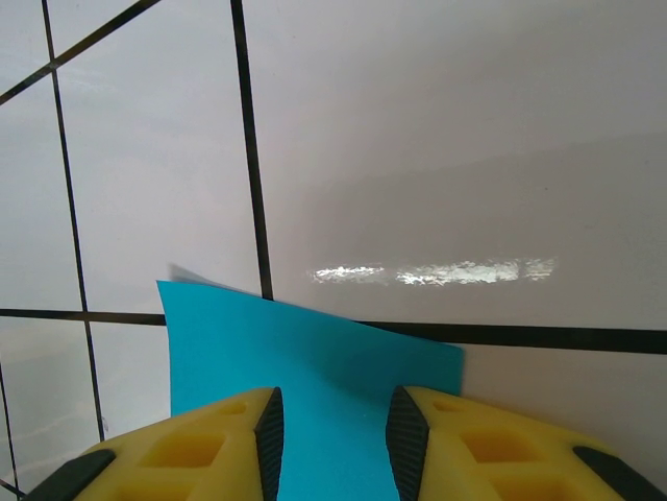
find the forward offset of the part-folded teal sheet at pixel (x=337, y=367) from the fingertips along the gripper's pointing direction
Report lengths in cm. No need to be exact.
1 centimetre or so.
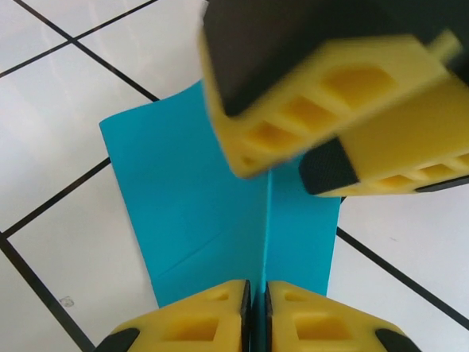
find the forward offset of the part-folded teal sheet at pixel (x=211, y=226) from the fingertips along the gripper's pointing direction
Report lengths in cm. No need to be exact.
5 centimetres or so.
